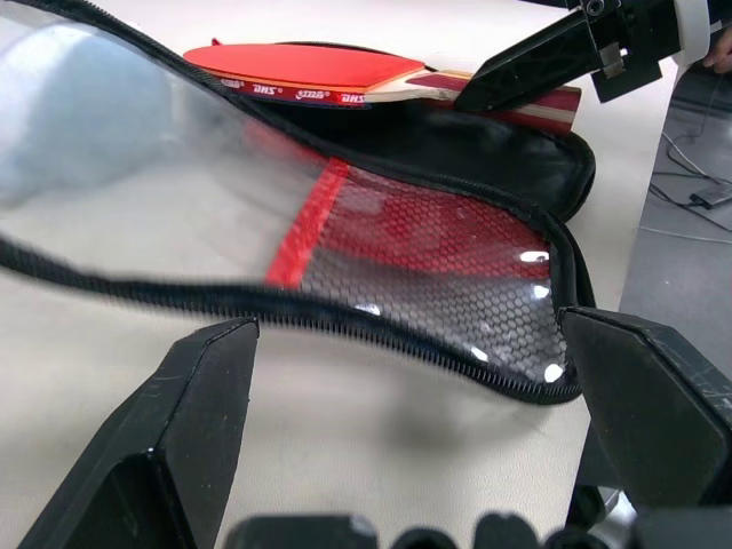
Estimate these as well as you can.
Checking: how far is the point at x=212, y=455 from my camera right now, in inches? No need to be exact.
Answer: It's roughly 3 in from the lens.
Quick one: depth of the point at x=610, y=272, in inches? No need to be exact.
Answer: 7 in, roughly.
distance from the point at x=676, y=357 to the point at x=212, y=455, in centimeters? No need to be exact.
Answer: Best guess: 8 cm.
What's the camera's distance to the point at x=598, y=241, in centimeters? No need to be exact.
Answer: 20 cm from the camera.
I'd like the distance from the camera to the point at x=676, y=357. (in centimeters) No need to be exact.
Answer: The point at x=676, y=357 sits about 7 cm away.
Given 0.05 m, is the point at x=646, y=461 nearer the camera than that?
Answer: No.
